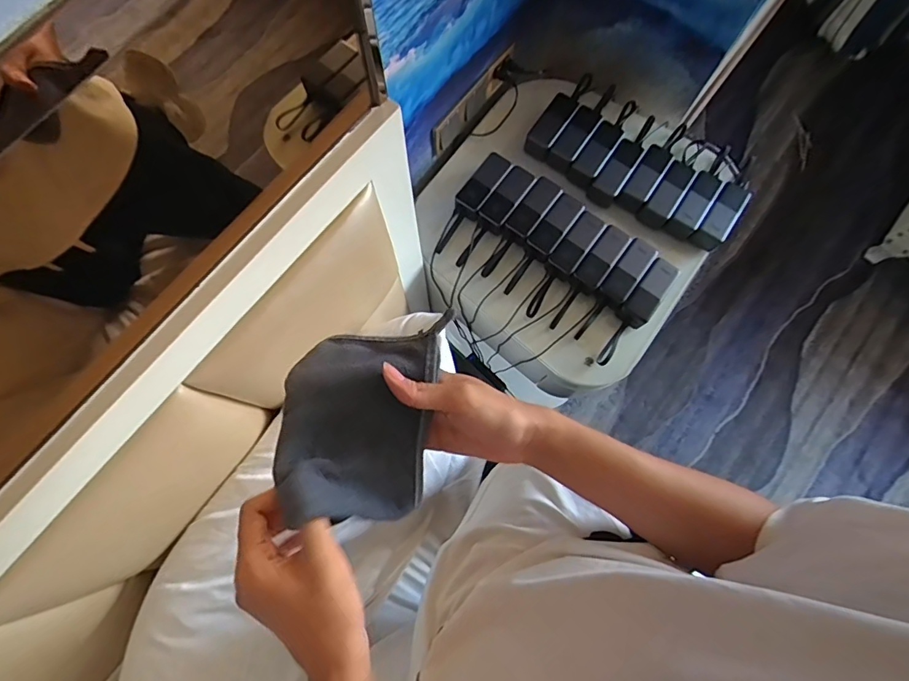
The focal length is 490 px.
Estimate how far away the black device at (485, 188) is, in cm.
99.2
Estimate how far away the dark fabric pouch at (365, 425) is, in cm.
34.6
